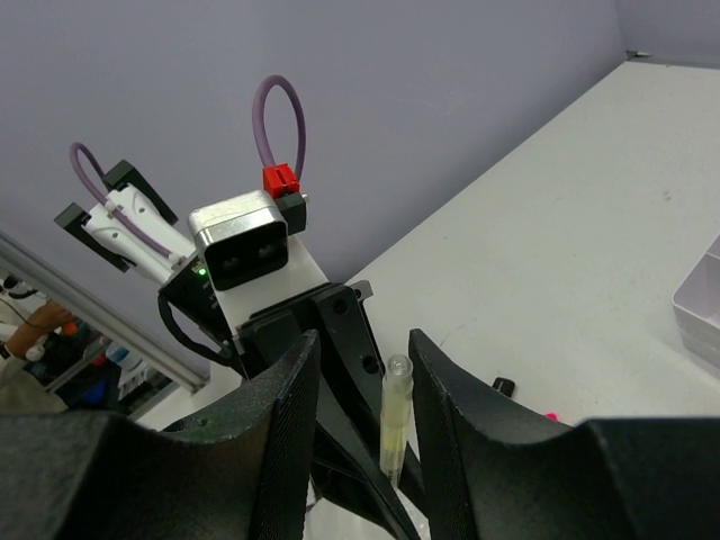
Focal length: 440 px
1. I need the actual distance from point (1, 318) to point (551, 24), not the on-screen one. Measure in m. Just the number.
1.565
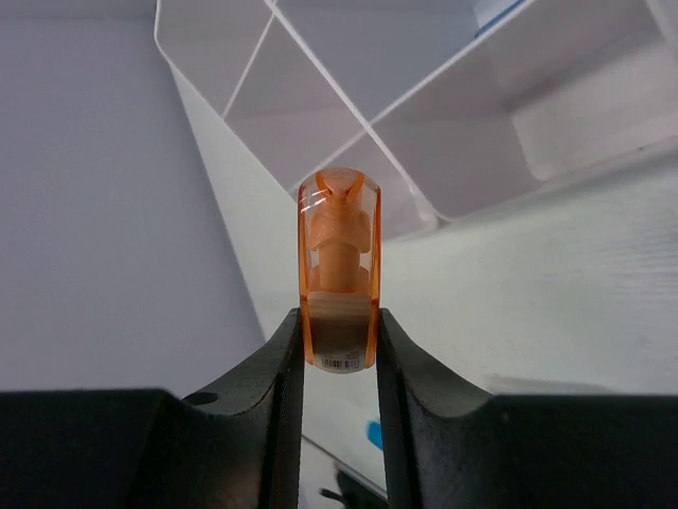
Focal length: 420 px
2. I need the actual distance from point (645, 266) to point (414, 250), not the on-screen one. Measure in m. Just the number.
0.152
